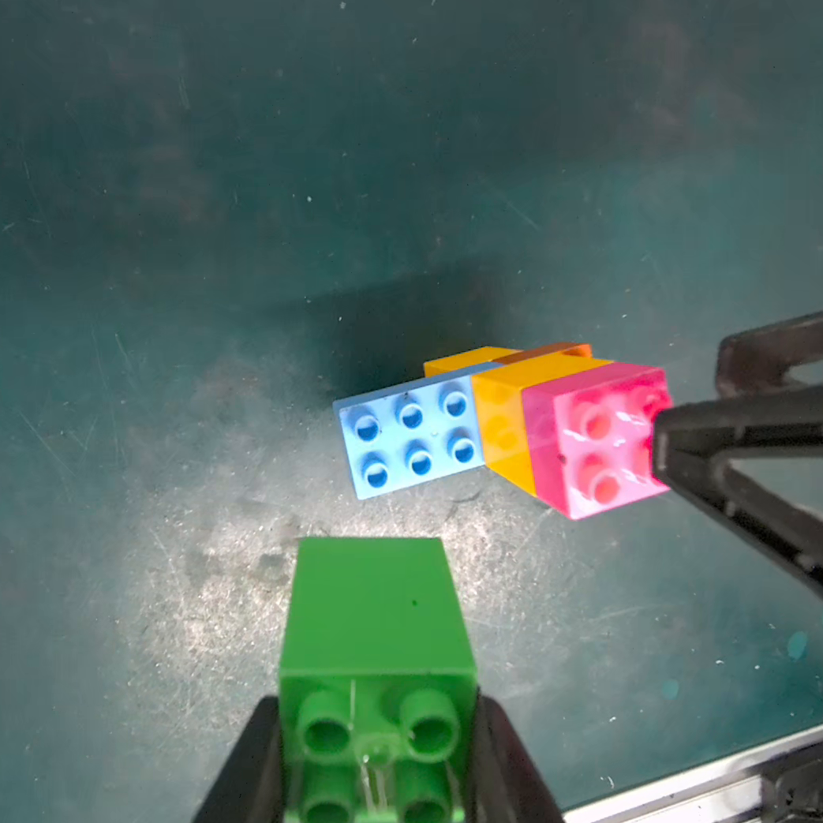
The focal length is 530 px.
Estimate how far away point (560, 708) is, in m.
0.281
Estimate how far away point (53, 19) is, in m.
0.193
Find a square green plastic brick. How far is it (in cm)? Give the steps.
Position in the image: (377, 660)
Edge pixels: (279, 687), (476, 687)
Size in pixels = 476 − 279 = 197 px
Real size ≈ 3.2 cm
Depth = focal length × real size ÷ size in pixels = 530 × 3.2 ÷ 197 = 8.6 cm
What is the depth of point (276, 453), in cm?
23.2
